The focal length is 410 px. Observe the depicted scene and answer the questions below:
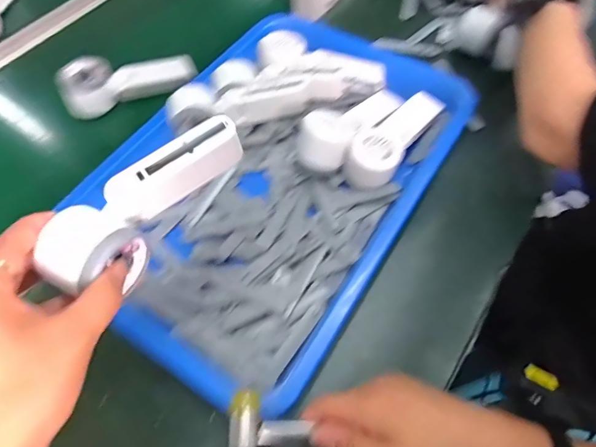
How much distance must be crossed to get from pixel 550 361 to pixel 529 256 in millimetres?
161

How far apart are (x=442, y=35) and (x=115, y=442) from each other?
0.675 meters

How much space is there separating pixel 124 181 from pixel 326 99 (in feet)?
1.072

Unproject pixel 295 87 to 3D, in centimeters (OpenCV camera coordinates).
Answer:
(-0.4, -16.7, 50.4)

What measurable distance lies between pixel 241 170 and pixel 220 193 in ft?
0.136

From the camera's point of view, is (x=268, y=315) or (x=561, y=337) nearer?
(x=268, y=315)

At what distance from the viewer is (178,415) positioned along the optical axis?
14.38 inches

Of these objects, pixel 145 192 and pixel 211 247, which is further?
pixel 211 247

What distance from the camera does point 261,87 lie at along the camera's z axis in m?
0.502

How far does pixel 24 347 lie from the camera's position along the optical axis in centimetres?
20.5

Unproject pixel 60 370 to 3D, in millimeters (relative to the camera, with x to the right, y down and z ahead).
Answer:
(-124, 77, 214)

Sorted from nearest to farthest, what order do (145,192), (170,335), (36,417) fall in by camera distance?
(36,417), (145,192), (170,335)

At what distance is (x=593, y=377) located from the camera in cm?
51.8

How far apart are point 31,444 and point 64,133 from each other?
1.712 ft

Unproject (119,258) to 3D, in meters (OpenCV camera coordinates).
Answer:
(-0.120, 0.023, 0.274)

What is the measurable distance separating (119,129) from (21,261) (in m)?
0.422

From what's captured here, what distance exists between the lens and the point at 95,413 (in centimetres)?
34.6

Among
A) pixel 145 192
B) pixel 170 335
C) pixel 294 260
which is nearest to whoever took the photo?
pixel 145 192

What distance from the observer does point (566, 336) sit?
1.715ft

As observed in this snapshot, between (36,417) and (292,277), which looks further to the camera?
(292,277)

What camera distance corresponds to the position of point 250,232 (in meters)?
0.444

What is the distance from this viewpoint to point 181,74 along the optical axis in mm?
602

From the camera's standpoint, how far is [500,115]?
0.594m
